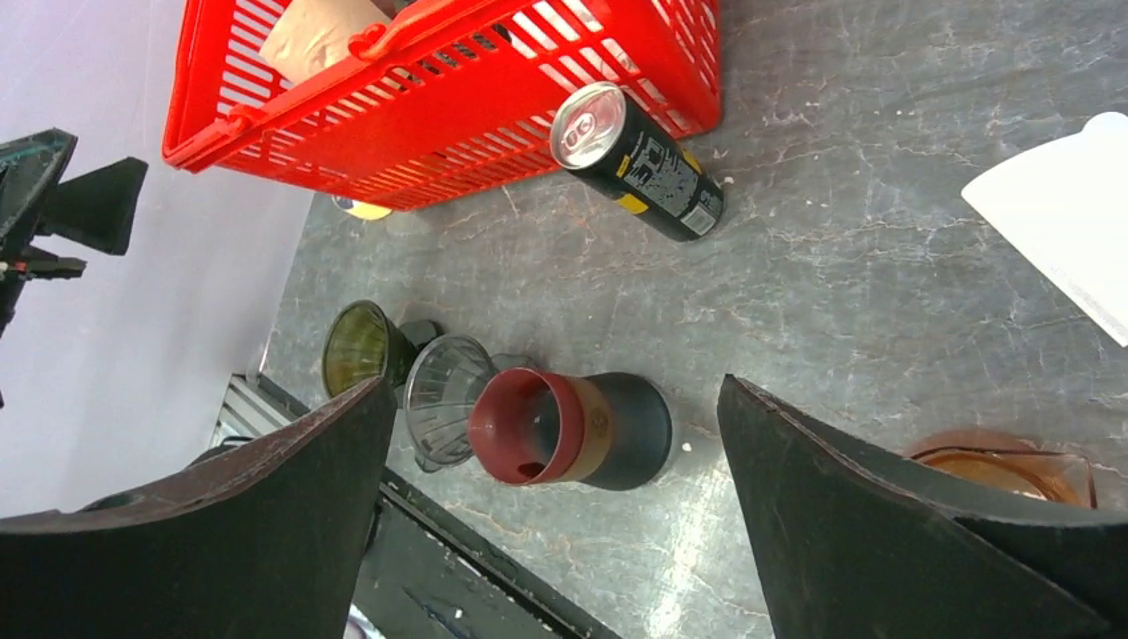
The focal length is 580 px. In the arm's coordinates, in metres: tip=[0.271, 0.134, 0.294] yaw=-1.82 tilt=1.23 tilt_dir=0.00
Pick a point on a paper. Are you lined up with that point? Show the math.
Paper: at (1051, 196)
Going straight down, the gripper lands at: (810, 439)
Offset right in the image ≈ 0.145 m
Offset up in the image ≈ 0.127 m
Image right, in the arm's axes = (cos(yaw), sin(yaw)) = (cos(-1.82), sin(-1.82)) = (-0.247, -0.969)
Image up, in the arm's axes = (-sin(yaw), cos(yaw)) = (0.969, -0.247)
Move = offset right × image right + offset up × image up = 0.145 × (-0.247, -0.969) + 0.127 × (0.969, -0.247) = (0.087, -0.172) m
New position = tip + move = (0.271, 0.134) + (0.087, -0.172) = (0.358, -0.038) m
Distance to move = √(0.087² + (-0.172)²) = 0.193 m
Lined up (within 0.02 m)? 0.193 ≥ 0.02, so no
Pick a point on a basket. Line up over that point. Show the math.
Basket: at (409, 129)
Going straight down, the gripper lands at: (810, 439)
Offset right in the image ≈ -0.229 m
Offset up in the image ≈ 0.237 m
Image right, in the arm's axes = (cos(yaw), sin(yaw)) = (cos(-1.82), sin(-1.82)) = (-0.247, -0.969)
Image up, in the arm's axes = (-sin(yaw), cos(yaw)) = (0.969, -0.247)
Move = offset right × image right + offset up × image up = -0.229 × (-0.247, -0.969) + 0.237 × (0.969, -0.247) = (0.286, 0.163) m
New position = tip + move = (0.271, 0.134) + (0.286, 0.163) = (0.557, 0.297) m
Distance to move = √(0.286² + 0.163²) = 0.329 m
Lined up before moving (within 0.02 m)? 0.329 ≥ 0.02, so no
